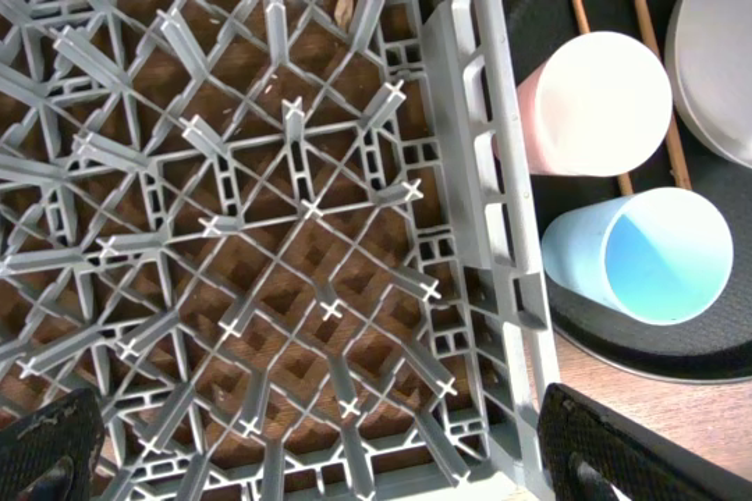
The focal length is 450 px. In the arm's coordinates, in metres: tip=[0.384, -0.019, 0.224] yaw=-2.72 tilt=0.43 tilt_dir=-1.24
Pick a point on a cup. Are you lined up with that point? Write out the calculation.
Cup: pixel (637, 249)
Spot straight below the gripper: (308, 290)
Gap right in the picture ≈ 0.216 m
Gap up in the picture ≈ 0.032 m
Picture right, in the arm's axes = (cos(yaw), sin(yaw)) = (cos(-2.72), sin(-2.72)) = (-0.912, -0.409)
Picture up, in the arm's axes = (-sin(yaw), cos(yaw)) = (0.409, -0.912)
Move = gap right · picture right + gap up · picture up = 0.216 · (-0.912, -0.409) + 0.032 · (0.409, -0.912) = (-0.184, -0.118) m
Target = tip + move = (0.384, -0.019) + (-0.184, -0.118) = (0.200, -0.137) m
Length of the move = √((-0.184)² + (-0.118)²) = 0.219 m
Lined up (within 0.02 m)? 0.219 ≥ 0.02, so no
